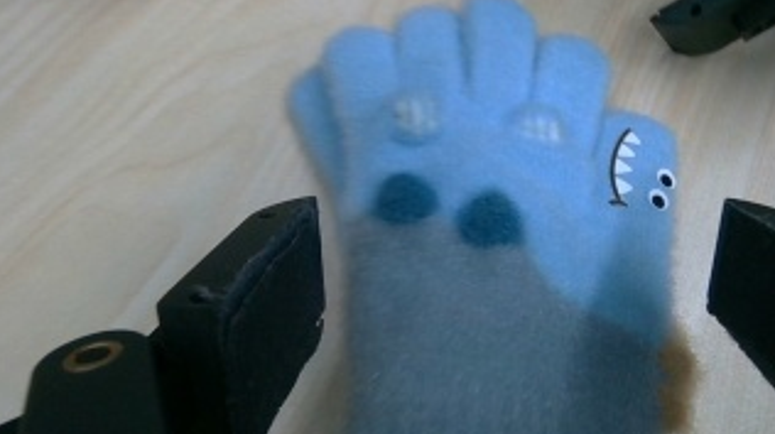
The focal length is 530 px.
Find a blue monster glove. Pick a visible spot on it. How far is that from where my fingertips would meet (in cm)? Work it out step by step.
Where the fingertips would meet: pixel (519, 226), depth ≈ 11.2 cm
Blue monster glove: pixel (501, 185), depth ≈ 11.9 cm
Ahead = object depth - fingertip depth = 11.9 - 11.2 = 0.7 cm
Right of the fingertips ≈ -0.3 cm
Down from the fingertips ≈ -0.9 cm
Straight-line distance = √(ahead² + right² + down²) = √(0.7² + (-0.3)² + (-0.9)²) = 1.2 cm
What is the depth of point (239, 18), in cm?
15.1
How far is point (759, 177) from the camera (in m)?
0.147
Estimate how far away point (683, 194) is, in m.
0.143
